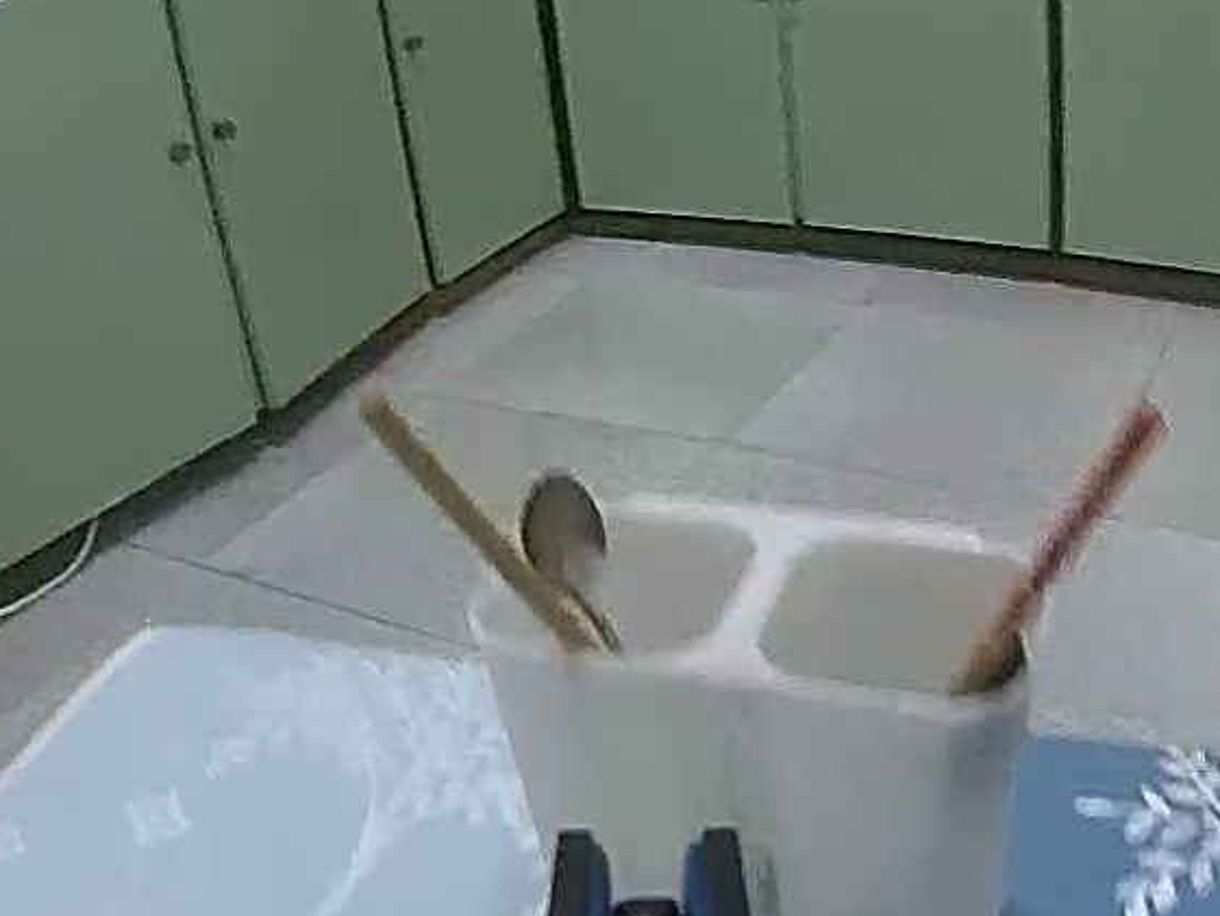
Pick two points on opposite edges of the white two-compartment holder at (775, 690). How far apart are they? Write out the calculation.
Physical span ≈ 13.8 cm
Edge pixels: (497, 698), (1015, 777)
Span in pixels = √((1015 − 497)² + (777 − 698)²) = 524 px
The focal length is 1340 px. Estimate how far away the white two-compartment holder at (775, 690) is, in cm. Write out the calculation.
Depth = focal length × physical span ÷ span in pixels = 1340 × 13.8 ÷ 524 = 35.3 cm
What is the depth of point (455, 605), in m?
1.499
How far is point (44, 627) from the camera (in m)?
1.554
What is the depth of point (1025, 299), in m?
2.026
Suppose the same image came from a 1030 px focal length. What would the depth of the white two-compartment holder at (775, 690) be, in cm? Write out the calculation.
Depth = focal length × physical span ÷ span in pixels = 1030 × 13.8 ÷ 524 = 27.1 cm
